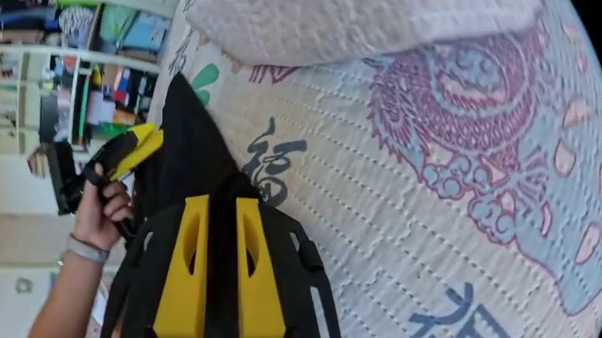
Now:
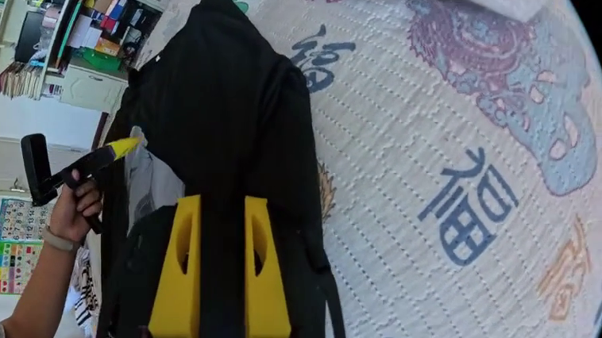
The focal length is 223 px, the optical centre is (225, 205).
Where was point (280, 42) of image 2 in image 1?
[237, 142]
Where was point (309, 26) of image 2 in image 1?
[260, 120]
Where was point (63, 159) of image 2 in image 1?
hidden
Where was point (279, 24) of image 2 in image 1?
[234, 117]
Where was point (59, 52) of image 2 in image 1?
[79, 130]
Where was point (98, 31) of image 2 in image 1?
[112, 104]
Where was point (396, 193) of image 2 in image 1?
[356, 336]
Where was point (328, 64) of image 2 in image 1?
[280, 173]
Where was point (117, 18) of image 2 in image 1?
[126, 89]
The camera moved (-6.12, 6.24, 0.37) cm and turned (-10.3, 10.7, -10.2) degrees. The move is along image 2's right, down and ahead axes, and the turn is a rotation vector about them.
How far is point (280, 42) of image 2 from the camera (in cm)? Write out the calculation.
Match in image 1: (237, 142)
Lens distortion: too large to triangulate
Depth by eye ≈ 16.8 cm
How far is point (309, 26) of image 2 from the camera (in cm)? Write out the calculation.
Match in image 1: (260, 120)
Lens distortion: too large to triangulate
Depth by eye ≈ 14.7 cm
